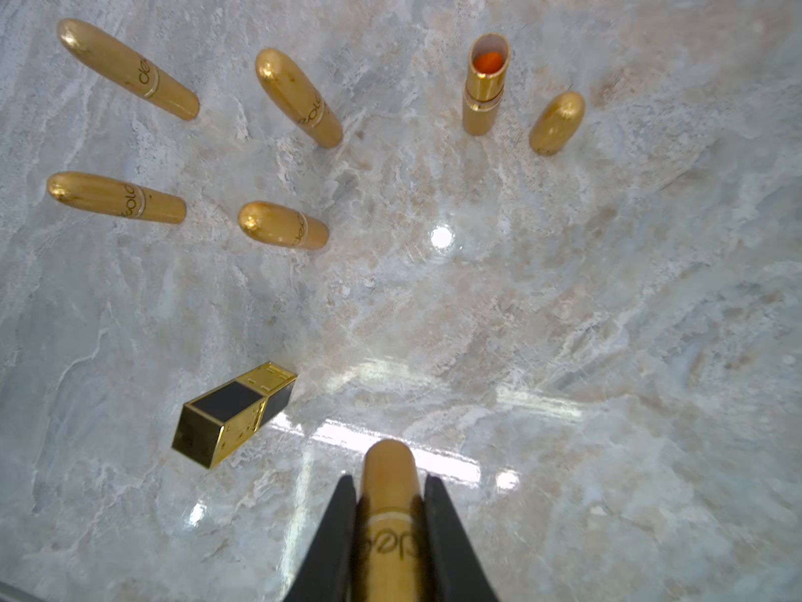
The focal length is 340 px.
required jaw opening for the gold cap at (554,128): 0.7 inches
